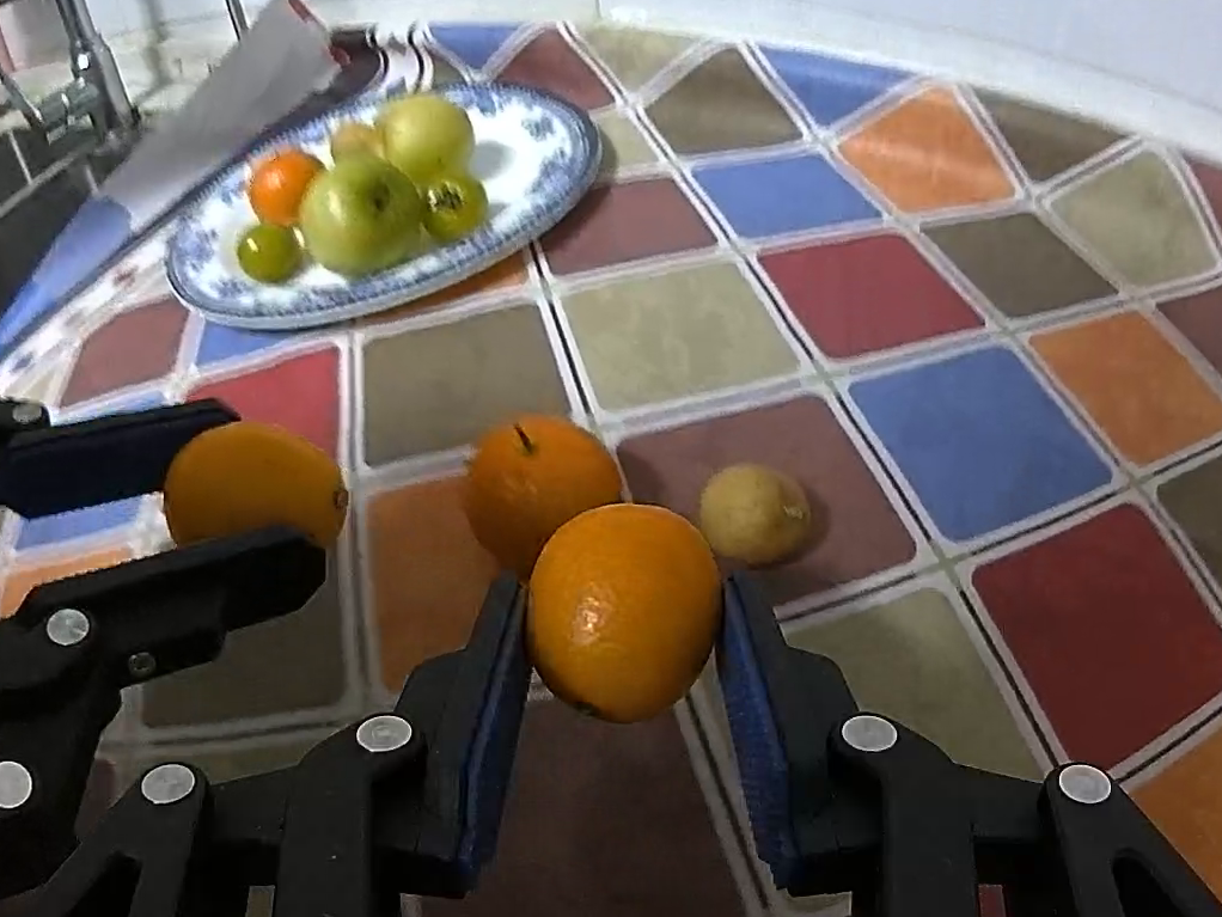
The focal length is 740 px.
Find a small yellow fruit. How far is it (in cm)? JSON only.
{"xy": [756, 514], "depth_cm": 17.5}
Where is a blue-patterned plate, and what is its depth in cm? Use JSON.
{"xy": [537, 147], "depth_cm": 34.9}
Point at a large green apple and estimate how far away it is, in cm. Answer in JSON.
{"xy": [358, 207], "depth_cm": 26.3}
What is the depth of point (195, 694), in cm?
16.7
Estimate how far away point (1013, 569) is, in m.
0.179
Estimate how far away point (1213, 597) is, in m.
0.161
